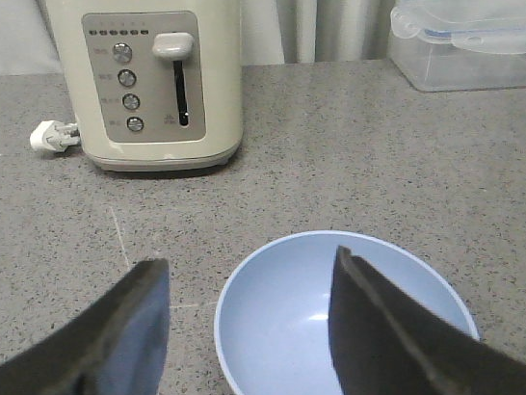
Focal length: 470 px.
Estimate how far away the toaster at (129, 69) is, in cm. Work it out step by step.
Real size ~ 13.9 cm
Endpoints: (65, 71), (240, 67)
Apparent size = sqrt((240 - 65)**2 + (71 - 67)**2) = 175 px
Depth = focal length * real size / apparent size = 470 * 13.9 / 175 = 37.3 cm
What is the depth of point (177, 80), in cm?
37.1
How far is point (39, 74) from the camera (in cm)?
62.8
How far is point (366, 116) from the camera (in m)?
0.527
